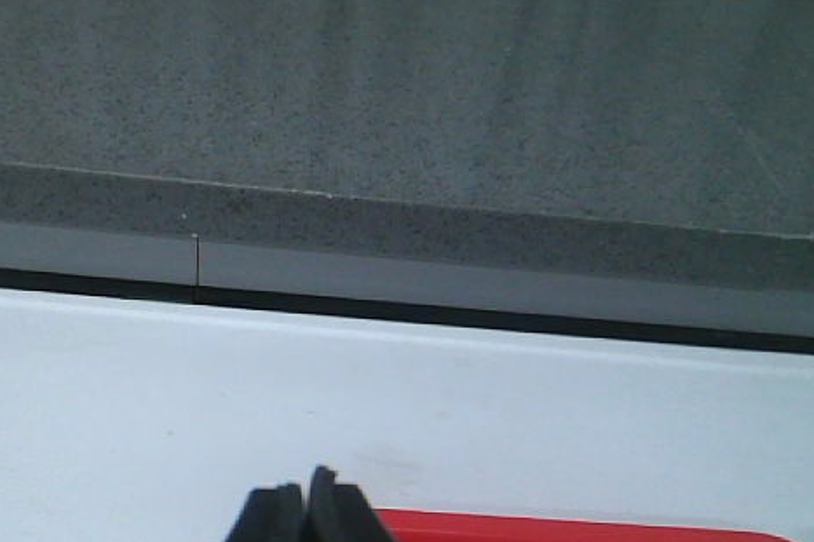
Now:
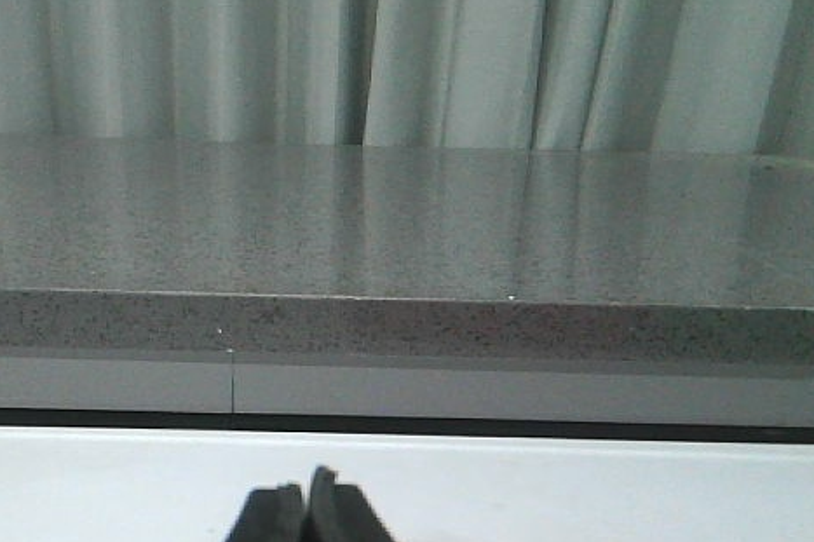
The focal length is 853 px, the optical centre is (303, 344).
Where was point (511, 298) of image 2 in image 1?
[487, 204]
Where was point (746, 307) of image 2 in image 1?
[720, 230]
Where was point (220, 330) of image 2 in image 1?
[184, 215]
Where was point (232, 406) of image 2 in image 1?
[195, 280]
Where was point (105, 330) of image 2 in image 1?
[64, 206]
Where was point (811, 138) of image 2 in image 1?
out of view
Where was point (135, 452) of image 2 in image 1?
[97, 330]
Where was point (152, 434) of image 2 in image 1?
[115, 307]
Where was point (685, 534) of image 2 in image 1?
[611, 456]
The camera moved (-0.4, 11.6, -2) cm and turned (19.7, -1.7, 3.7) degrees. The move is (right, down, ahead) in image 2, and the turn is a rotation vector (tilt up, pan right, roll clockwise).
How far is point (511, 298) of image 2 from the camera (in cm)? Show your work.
Match in image 1: (487, 204)
Lens distortion: small
With the camera's turn undone = (487, 204) rotated by (-19.7, 1.7, -3.7) degrees = (514, 487)
Disparity in y = 487 - 298 = 189 px
Pixels from centre = 487 - 344 = 143 px
Depth = (focal length · move down - pixels from centre · move ahead) / disparity = (853 · 11.6 - 143 · (-2)) / 189 = (9894.8 - (-286)) / 189 = 10180.8 / 189 = 53.9 cm
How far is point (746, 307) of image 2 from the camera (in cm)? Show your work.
Match in image 1: (720, 230)
Lens distortion: small
With the camera's turn undone = (720, 230) rotated by (-19.7, 1.7, -3.7) degrees = (757, 498)
Disparity in y = 498 - 307 = 191 px
Pixels from centre = 498 - 344 = 154 px
Depth = (focal length · move down - pixels from centre · move ahead) / disparity = (853 · 11.6 - 154 · (-2)) / 191 = (9894.8 - (-308)) / 191 = 10202.8 / 191 = 53.4 cm
